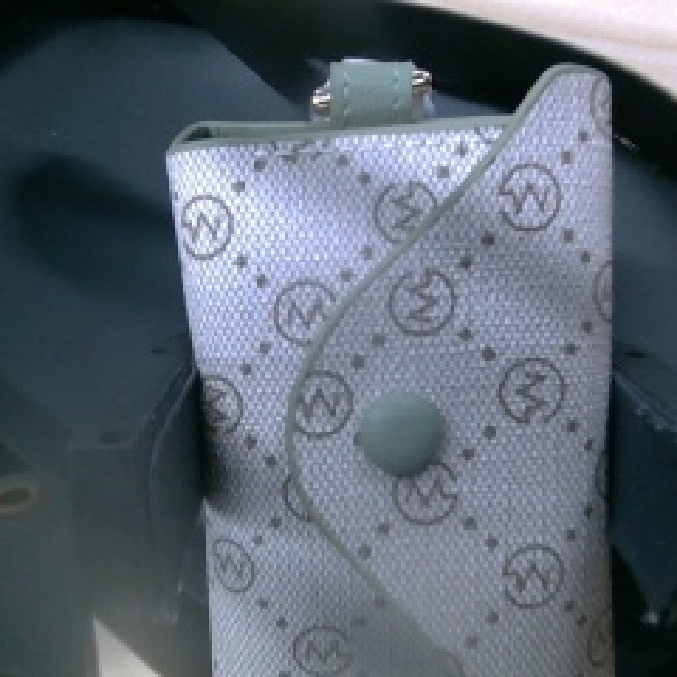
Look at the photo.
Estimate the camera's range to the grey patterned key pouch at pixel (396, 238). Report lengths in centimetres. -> 7.7
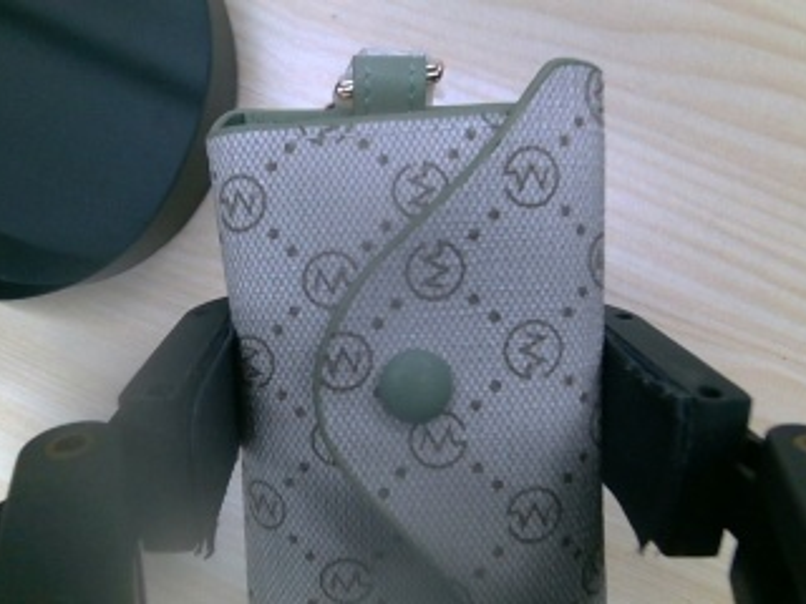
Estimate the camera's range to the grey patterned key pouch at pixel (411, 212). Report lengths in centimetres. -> 7.7
